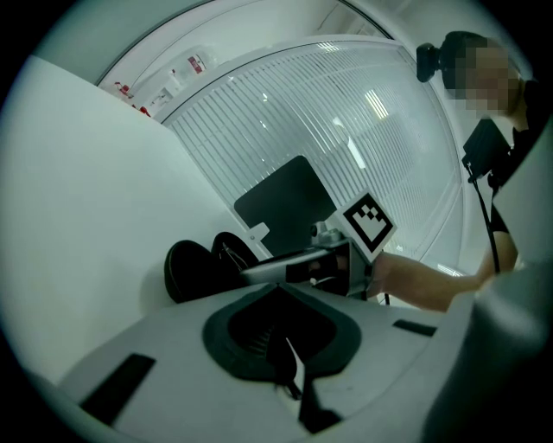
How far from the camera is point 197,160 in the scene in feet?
1.01

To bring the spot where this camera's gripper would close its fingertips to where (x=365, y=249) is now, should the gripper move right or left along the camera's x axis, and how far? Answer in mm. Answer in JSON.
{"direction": "right", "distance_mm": 81}

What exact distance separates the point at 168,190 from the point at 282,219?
0.25 m

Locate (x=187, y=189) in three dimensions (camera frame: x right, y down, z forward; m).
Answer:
(-0.155, -0.056, 0.203)

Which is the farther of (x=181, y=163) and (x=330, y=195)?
(x=330, y=195)

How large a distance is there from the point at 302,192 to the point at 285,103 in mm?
271

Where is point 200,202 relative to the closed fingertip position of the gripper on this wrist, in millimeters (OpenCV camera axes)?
(-145, -87, 108)

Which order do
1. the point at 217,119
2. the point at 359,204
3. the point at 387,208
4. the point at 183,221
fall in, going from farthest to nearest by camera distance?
the point at 387,208
the point at 217,119
the point at 183,221
the point at 359,204

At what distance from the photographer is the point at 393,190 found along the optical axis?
38.4 centimetres

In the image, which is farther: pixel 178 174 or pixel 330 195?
pixel 330 195

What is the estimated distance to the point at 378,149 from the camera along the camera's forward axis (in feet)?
1.14

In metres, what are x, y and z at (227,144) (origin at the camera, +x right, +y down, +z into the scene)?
(-0.127, -0.206, 0.309)

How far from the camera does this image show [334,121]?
32.0 cm

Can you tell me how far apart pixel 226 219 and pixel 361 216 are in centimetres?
25.8

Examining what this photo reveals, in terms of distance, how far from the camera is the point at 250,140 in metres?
0.31

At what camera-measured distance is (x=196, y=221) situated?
17.7 centimetres

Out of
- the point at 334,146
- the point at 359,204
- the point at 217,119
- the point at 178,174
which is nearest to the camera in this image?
the point at 359,204

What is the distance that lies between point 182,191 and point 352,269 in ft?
0.85

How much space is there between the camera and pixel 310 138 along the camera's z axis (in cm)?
32.7

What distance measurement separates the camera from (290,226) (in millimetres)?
334

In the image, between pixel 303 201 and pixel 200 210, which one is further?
pixel 303 201

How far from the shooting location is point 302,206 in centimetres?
32.3

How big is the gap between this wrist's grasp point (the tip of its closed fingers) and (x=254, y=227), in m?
0.23

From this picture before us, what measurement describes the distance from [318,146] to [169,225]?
387mm

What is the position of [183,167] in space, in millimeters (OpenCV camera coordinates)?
(-195, -116, 234)

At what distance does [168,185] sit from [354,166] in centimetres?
46.6
